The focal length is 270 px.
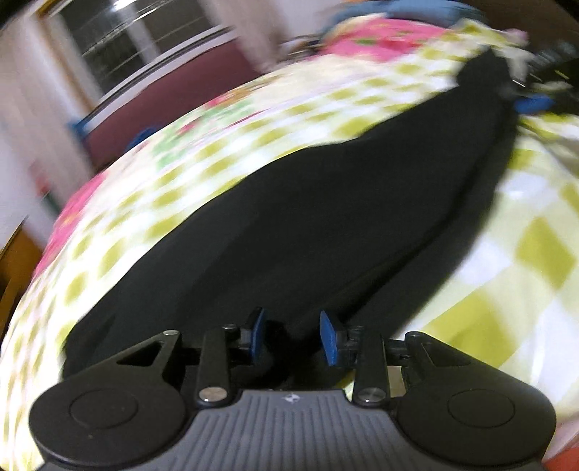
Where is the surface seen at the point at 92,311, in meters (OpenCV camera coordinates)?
(-0.239, 0.072, 0.260)

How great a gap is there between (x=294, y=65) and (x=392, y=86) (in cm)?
64.4

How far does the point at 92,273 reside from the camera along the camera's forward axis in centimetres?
37.4

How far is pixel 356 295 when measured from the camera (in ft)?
0.521

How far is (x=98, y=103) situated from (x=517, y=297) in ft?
9.101

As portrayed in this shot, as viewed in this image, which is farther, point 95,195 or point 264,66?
point 264,66

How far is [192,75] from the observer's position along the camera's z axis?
1.710 m

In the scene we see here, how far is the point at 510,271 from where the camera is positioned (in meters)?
0.152

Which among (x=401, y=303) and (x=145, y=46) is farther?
(x=145, y=46)

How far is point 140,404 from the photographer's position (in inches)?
2.00

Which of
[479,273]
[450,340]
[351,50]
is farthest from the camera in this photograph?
[351,50]

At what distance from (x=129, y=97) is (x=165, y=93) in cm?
35.6

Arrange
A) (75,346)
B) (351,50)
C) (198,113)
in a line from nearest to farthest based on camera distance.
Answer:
1. (75,346)
2. (351,50)
3. (198,113)

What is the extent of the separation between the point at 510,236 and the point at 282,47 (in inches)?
91.09

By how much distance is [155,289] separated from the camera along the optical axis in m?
0.233

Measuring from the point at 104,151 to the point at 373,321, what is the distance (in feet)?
7.963

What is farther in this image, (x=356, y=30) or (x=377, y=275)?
(x=356, y=30)

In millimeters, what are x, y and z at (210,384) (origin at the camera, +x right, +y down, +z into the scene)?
(-21, 36, 65)

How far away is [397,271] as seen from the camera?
16.6 centimetres

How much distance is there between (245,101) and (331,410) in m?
0.902

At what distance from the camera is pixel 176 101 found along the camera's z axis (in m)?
1.772

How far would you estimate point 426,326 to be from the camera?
0.153 m

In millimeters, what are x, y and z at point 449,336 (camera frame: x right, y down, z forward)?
(101, 53, 142)
